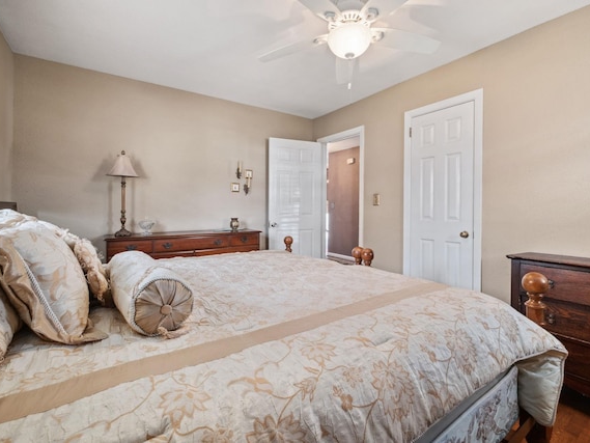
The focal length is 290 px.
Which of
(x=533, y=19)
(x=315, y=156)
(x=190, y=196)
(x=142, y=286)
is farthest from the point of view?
(x=315, y=156)

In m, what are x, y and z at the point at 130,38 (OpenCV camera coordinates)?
(-1.42, -1.57, 2.52)

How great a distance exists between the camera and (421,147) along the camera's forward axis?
3072 mm

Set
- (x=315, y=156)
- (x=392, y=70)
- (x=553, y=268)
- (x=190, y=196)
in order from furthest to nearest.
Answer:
(x=315, y=156), (x=190, y=196), (x=392, y=70), (x=553, y=268)

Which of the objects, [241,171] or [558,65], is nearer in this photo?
[558,65]

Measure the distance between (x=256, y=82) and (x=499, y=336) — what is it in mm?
3290

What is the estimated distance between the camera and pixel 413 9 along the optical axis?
6.79ft

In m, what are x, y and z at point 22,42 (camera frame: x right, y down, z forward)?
(-2.40, -1.58, 2.60)

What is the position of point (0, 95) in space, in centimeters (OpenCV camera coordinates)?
(-247, -105, 248)

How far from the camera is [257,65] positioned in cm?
295

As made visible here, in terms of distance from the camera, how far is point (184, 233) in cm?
333

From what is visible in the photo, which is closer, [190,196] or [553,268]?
[553,268]

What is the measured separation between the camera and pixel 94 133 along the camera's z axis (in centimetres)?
315

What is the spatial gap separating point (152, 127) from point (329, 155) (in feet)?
14.2

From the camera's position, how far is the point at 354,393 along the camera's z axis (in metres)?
0.71

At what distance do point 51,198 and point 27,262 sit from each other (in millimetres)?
2768

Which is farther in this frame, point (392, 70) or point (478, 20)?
point (392, 70)

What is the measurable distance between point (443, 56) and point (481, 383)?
2861 millimetres

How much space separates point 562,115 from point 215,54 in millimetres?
2941

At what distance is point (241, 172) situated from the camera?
4027 mm

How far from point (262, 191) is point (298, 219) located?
2.18 ft

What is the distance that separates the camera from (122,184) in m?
3.20

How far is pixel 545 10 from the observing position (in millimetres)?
2076
